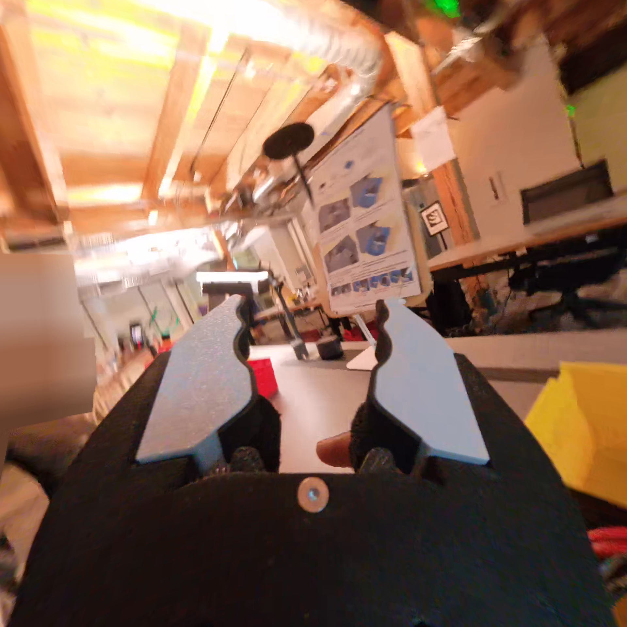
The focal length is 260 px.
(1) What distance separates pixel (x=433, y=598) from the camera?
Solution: about 3.9 cm
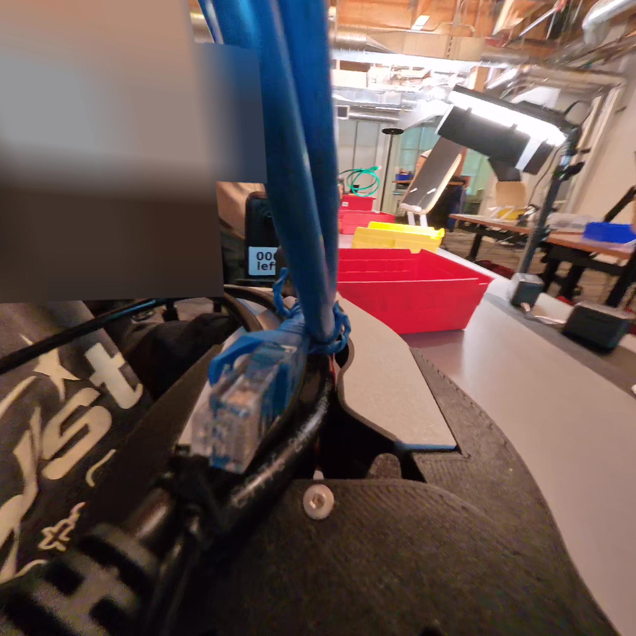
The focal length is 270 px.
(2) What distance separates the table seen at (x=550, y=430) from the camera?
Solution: about 29.2 cm
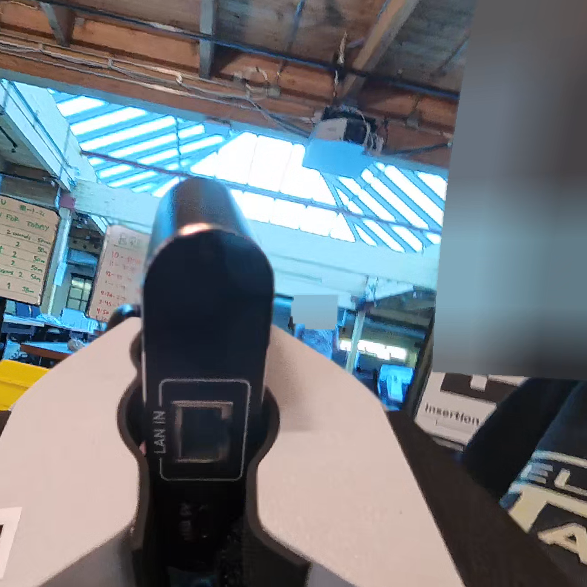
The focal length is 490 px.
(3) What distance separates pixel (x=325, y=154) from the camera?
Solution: about 422.7 cm
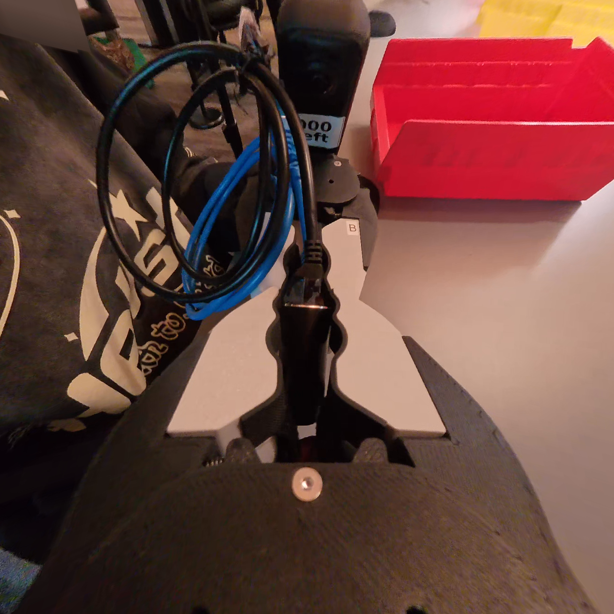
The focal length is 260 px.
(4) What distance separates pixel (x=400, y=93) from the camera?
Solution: about 41.2 cm
